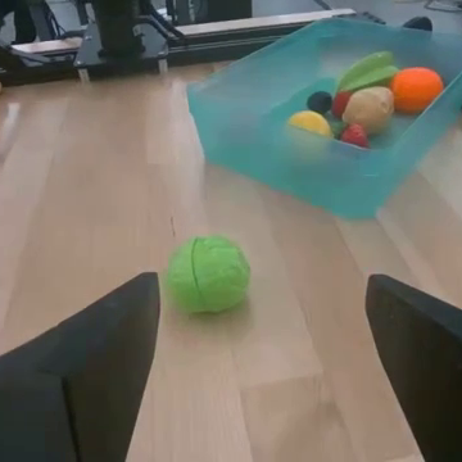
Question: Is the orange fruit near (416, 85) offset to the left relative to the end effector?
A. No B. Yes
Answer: A.

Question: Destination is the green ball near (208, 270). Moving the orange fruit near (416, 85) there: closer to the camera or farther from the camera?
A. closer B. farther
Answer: A.

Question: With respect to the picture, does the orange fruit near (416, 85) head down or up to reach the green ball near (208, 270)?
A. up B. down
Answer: B.

